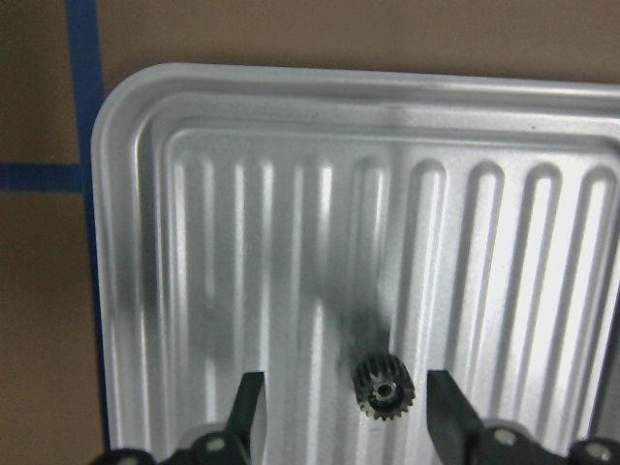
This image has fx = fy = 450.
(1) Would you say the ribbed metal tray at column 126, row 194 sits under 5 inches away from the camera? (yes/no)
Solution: No
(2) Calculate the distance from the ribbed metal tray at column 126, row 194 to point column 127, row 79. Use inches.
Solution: 1.5 inches
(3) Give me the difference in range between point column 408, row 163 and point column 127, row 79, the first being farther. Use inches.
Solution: 0.8 inches
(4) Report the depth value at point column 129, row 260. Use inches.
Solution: 6.3 inches
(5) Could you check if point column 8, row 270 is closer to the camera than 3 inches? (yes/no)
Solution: No
